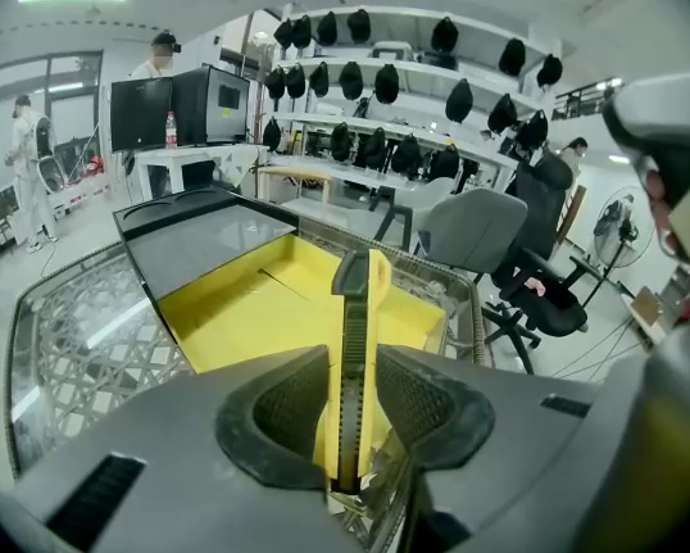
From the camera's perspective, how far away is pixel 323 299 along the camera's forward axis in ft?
0.83

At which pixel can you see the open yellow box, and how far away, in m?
(246, 314), 0.206 m

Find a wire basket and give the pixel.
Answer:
(76,340)

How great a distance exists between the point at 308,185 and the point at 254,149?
39.83 inches

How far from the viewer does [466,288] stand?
333 mm

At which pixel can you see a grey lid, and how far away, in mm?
(209, 241), 211 mm

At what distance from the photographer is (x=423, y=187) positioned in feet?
3.48

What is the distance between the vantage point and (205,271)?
0.17m

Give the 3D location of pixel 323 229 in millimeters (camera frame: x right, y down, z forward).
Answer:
(-49, -108, 431)

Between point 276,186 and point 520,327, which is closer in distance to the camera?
point 520,327

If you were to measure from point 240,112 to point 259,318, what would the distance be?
148.9 cm

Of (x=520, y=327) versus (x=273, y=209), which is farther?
(x=520, y=327)

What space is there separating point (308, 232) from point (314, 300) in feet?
0.75

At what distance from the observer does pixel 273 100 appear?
42.35 inches

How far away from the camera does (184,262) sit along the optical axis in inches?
6.85

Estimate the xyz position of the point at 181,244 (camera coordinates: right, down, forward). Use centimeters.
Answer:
(-20.1, -3.4, 19.4)

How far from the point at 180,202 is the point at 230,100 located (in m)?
1.19

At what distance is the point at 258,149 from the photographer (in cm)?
114.1

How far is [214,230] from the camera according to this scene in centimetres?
23.2

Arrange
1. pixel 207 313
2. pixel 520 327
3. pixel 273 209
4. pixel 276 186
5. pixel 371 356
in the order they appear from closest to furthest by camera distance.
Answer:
pixel 371 356, pixel 207 313, pixel 273 209, pixel 520 327, pixel 276 186
